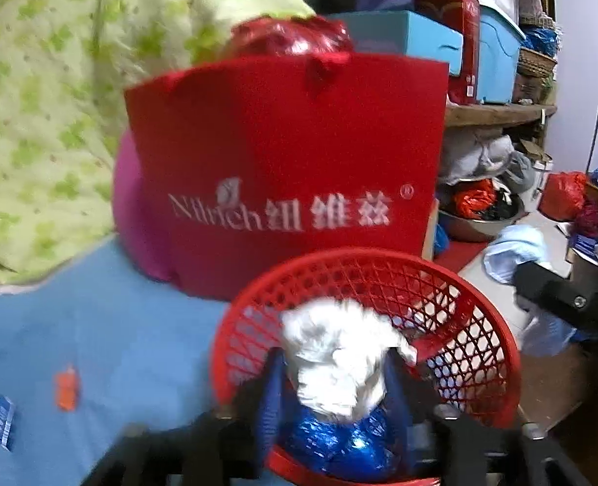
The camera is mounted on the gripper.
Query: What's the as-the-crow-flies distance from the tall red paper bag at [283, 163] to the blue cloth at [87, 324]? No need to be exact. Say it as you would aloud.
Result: forty-five centimetres
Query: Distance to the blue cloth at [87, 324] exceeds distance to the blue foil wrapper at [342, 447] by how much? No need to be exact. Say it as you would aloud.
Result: twenty-five centimetres
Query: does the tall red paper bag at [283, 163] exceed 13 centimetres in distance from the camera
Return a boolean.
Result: true
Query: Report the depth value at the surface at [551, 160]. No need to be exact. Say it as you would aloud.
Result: one hundred eighteen centimetres
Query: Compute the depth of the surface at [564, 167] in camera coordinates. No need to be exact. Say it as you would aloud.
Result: one hundred thirty-eight centimetres
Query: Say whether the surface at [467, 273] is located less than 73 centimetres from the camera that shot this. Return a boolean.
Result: false
